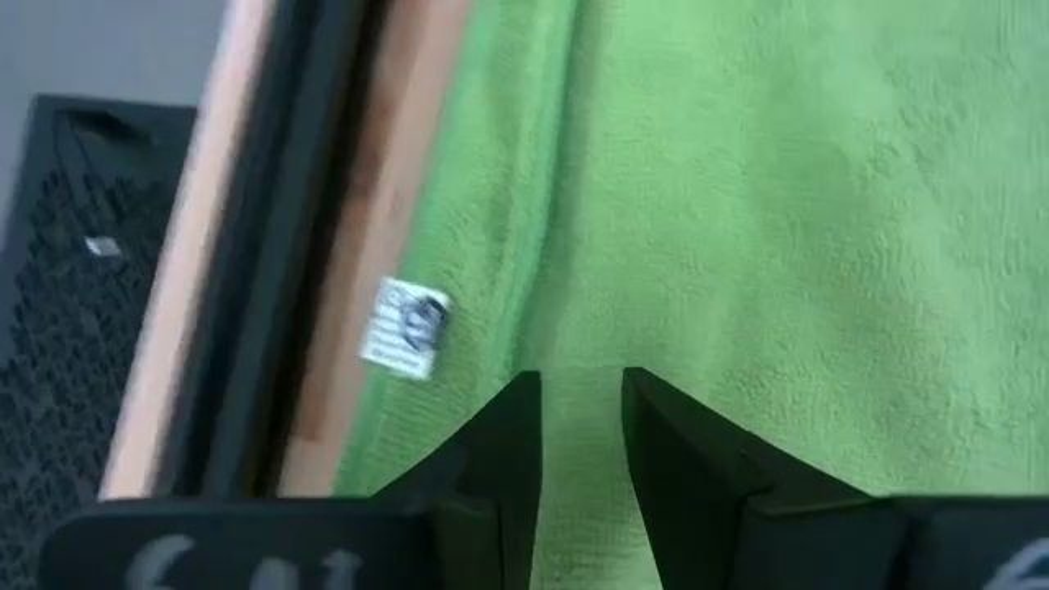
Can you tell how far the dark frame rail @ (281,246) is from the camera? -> 12.5 centimeters.
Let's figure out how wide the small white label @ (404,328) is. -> 1.7 centimeters.
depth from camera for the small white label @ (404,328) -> 12.7 centimeters.
